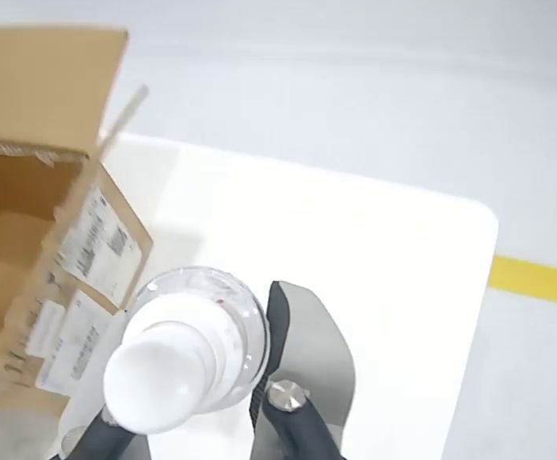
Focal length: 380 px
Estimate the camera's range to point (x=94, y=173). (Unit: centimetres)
33.6 cm

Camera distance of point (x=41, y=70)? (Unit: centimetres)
37.5 cm

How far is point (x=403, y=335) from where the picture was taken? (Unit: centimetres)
40.0 cm

